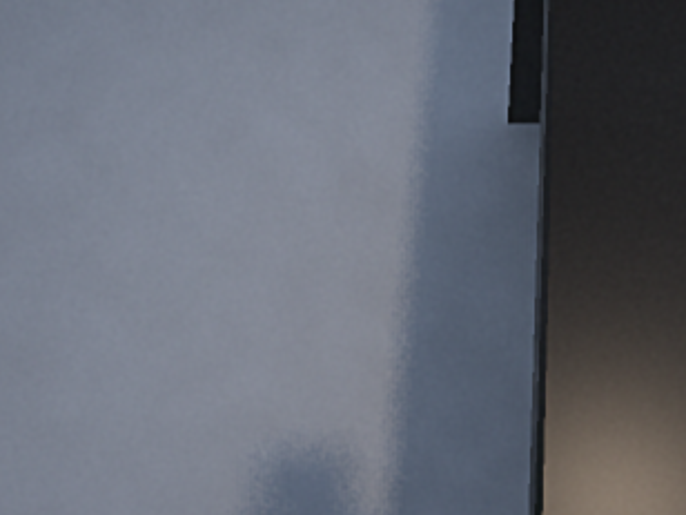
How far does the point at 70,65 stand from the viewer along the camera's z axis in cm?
117.5

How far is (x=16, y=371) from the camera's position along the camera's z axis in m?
0.96

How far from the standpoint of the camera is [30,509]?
0.87 metres

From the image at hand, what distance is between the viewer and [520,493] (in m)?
0.72

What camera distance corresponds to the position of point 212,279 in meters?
0.94

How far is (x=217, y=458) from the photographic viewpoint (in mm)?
835

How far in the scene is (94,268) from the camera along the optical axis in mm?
1000

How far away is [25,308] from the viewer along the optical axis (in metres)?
1.00

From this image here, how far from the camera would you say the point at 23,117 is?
1.15 m
